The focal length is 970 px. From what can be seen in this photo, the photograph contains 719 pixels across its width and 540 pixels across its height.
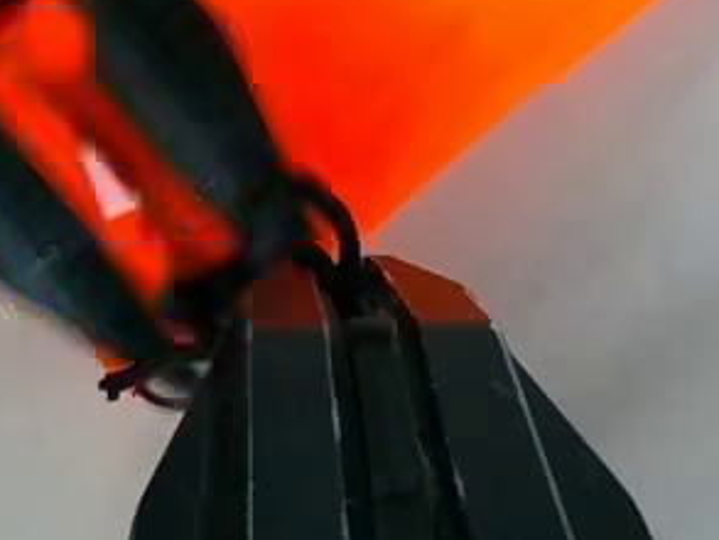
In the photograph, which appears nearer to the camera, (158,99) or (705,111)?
(158,99)

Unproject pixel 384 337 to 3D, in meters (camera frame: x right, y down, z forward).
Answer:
(0.002, 0.005, 0.079)

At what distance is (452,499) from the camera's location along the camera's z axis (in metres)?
0.065

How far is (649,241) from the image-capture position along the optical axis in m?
0.237

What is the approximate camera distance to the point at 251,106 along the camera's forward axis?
0.133 m

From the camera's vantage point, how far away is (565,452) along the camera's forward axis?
0.070 metres

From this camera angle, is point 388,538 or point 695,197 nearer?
point 388,538

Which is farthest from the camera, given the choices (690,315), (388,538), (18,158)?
(690,315)

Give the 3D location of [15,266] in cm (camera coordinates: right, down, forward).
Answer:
(-4.4, 0.0, 11.9)

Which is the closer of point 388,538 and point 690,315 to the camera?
point 388,538

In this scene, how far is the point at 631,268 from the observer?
0.769 feet

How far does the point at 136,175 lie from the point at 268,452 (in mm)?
86

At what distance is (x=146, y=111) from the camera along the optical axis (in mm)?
133

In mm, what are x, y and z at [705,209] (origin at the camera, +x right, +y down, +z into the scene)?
(82, -15, 240)

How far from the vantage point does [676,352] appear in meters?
0.230

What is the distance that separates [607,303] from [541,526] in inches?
6.81

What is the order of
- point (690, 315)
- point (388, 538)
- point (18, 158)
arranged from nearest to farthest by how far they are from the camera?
point (388, 538), point (18, 158), point (690, 315)

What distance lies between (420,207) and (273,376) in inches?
6.39

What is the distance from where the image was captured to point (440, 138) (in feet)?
0.768

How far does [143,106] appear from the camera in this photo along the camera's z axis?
133 mm

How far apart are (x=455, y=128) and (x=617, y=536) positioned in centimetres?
17.7

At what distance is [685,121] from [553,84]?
0.110 ft
